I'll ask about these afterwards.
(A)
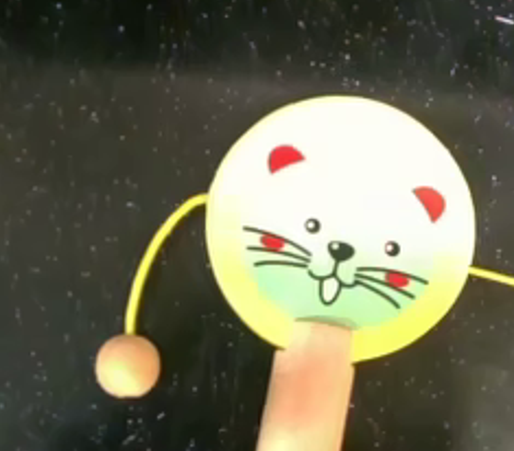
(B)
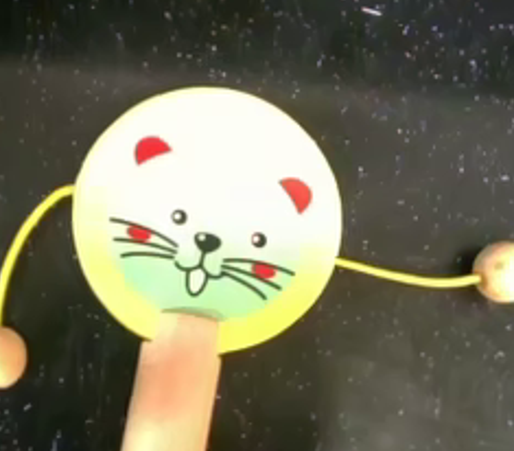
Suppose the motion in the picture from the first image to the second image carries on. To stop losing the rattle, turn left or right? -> left
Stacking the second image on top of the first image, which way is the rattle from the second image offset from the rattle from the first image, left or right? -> left
